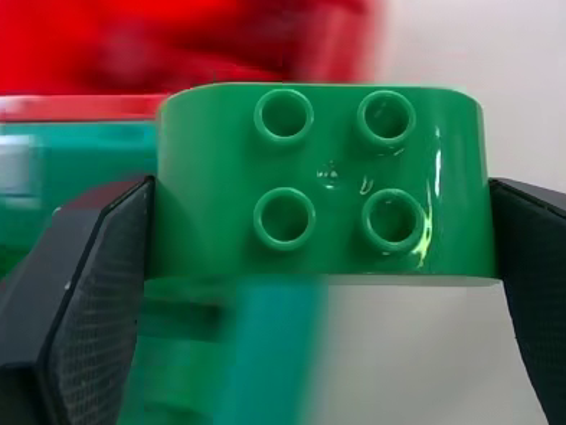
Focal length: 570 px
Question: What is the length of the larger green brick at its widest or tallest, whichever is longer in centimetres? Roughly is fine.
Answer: 6

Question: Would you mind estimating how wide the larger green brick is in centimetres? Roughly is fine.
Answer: 3

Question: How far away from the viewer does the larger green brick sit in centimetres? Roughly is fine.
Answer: 9

